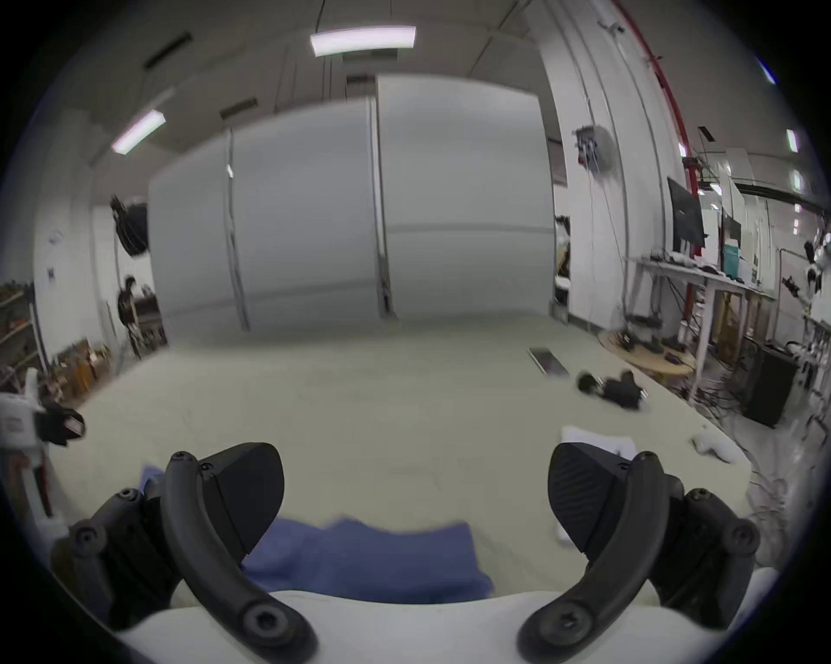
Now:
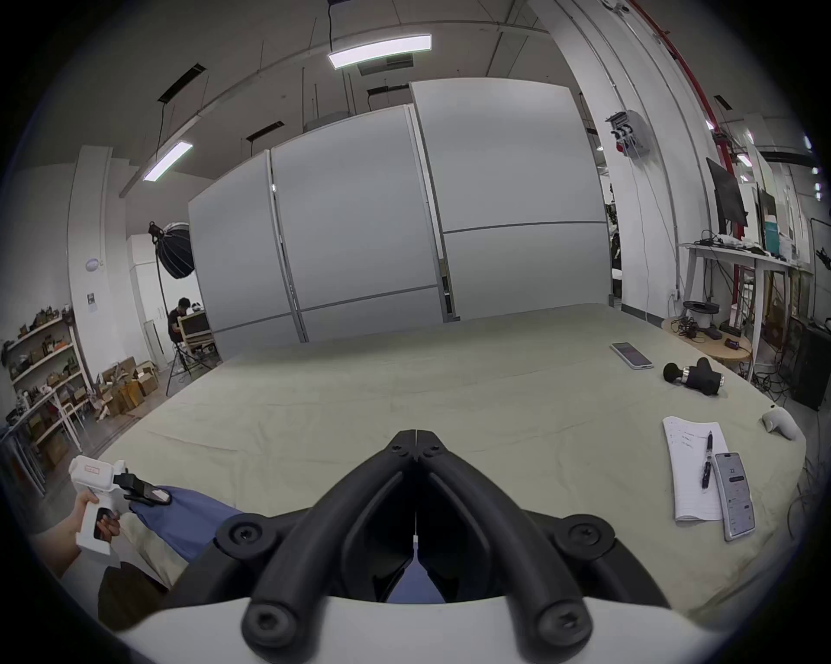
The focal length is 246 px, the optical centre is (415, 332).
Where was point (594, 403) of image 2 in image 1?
[493, 406]
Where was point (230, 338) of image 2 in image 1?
[176, 323]
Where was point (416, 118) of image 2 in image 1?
[375, 113]
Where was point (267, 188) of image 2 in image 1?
[224, 171]
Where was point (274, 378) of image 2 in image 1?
[209, 364]
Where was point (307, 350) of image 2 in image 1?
[244, 338]
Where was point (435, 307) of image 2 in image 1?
[372, 303]
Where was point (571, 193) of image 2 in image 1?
[521, 201]
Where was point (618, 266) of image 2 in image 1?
[567, 276]
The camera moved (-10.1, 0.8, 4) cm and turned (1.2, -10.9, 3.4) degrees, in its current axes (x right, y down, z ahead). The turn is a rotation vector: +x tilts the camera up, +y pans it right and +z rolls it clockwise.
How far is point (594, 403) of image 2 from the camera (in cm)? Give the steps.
Match in image 1: (493, 406)
Lens distortion: too large to triangulate
Estimated depth ≈ 40.1 cm
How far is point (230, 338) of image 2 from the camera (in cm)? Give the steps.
Match in image 1: (176, 323)
Lens distortion: too large to triangulate
Estimated depth ≈ 167.6 cm
